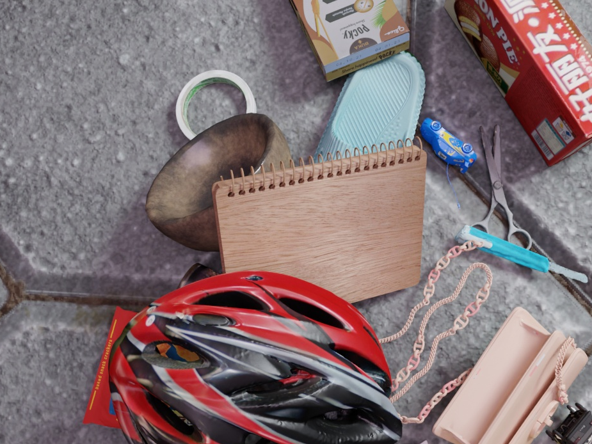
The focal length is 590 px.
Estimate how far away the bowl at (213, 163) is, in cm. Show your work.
Edges: (267, 116), (166, 236)
Real span ≈ 16.5 cm
Span in pixels = √((267 − 166)² + (236 − 116)²) = 157 px
Depth = focal length × real span ÷ span in pixels = 590 × 16.5 ÷ 157 = 62.0 cm
